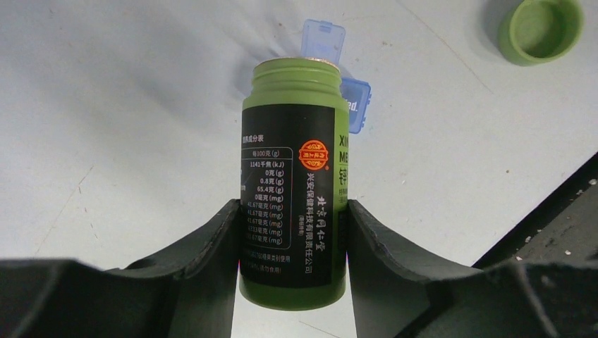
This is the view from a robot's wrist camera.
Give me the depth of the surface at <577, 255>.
Roughly 0.251 metres.
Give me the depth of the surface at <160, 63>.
Roughly 0.258 metres.
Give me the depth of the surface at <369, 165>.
Roughly 0.256 metres.
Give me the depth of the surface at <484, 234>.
Roughly 0.257 metres.
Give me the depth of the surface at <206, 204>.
Roughly 0.272 metres.
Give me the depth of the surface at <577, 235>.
Roughly 0.248 metres.
